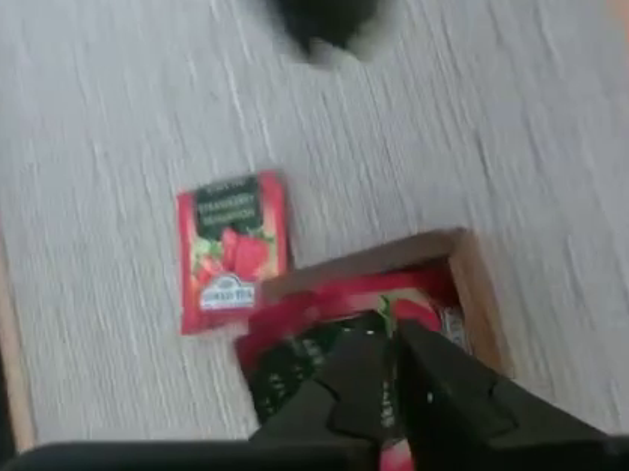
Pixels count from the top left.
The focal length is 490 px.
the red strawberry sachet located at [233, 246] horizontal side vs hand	Left.
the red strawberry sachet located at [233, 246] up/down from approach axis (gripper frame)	Down: 1 in.
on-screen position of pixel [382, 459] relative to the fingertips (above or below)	Below.
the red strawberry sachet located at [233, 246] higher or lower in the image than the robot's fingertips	Higher.
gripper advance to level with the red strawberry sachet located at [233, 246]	5 in.
